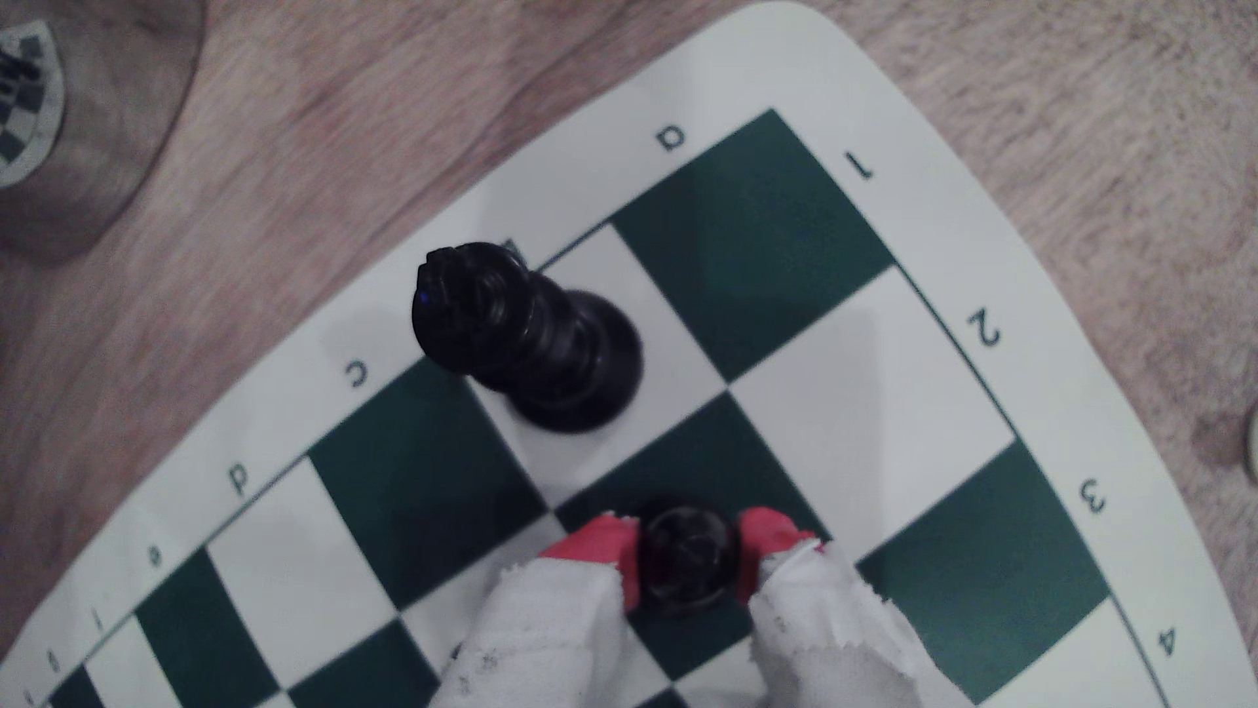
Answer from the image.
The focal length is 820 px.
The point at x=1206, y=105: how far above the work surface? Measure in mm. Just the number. 0
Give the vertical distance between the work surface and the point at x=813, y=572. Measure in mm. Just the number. 36
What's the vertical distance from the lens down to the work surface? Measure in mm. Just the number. 137
